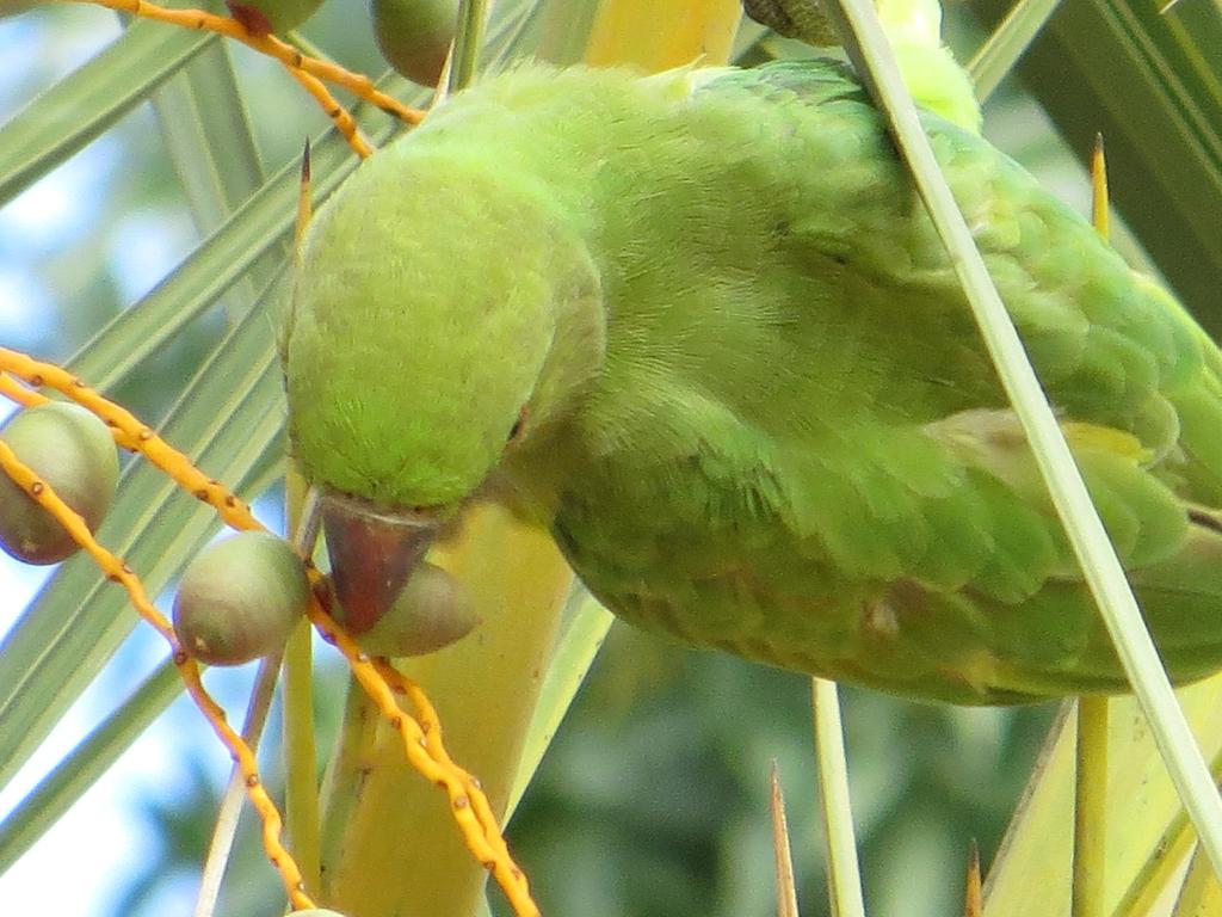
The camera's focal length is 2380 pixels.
What's the extra depth of the point at (781, 295) beyond the point at (440, 410), in cm? No need to be exact.
Answer: 8 cm
Out of the point at (878, 290) and the unripe green palm fruit at (240, 599), which is closer in?
Answer: the unripe green palm fruit at (240, 599)
is the camera less than 60 cm away from the point at (801, 596)
Answer: yes
The unripe green palm fruit at (240, 599) to the point at (440, 410), how far, in cm? No need to be exact.
Answer: 4 cm
